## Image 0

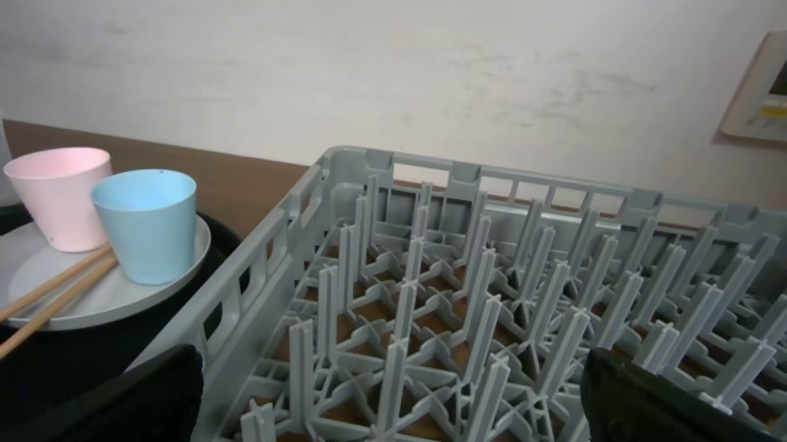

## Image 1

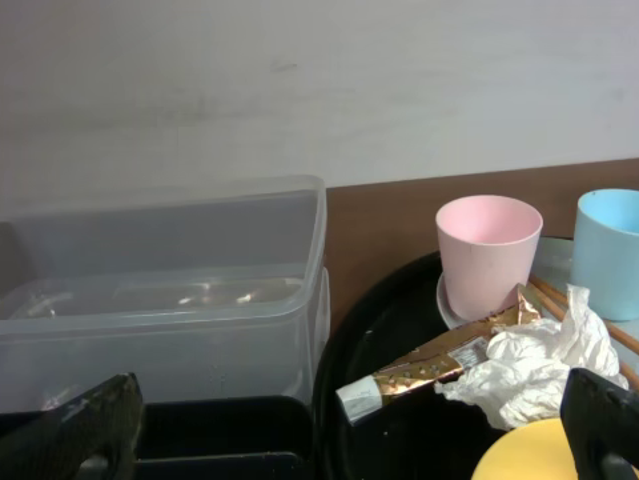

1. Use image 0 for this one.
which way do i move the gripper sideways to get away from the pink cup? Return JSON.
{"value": "right"}
